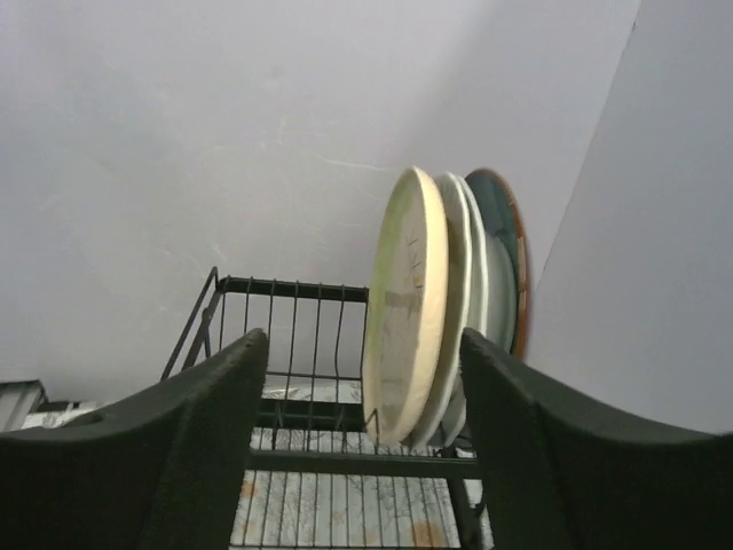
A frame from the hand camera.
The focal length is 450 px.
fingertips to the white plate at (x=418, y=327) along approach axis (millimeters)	60
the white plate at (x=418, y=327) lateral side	right
